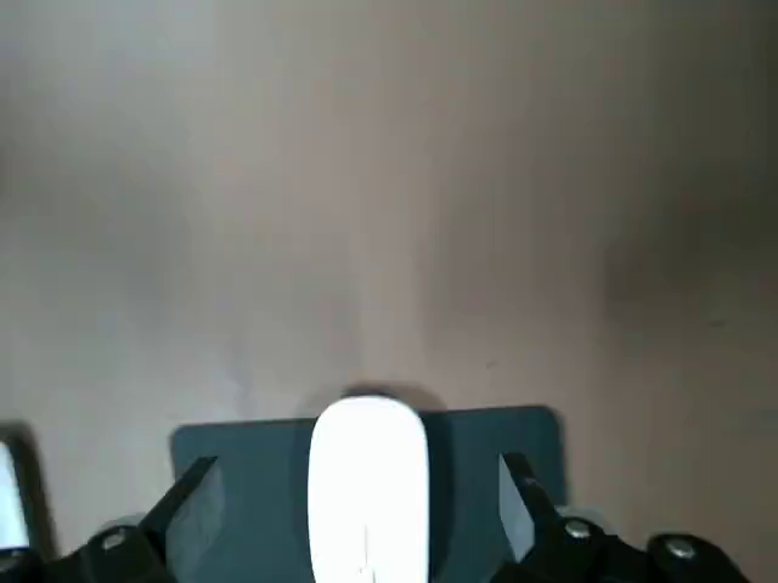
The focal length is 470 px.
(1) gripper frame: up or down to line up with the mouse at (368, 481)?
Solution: down
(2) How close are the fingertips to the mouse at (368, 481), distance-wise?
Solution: 8.0 centimetres
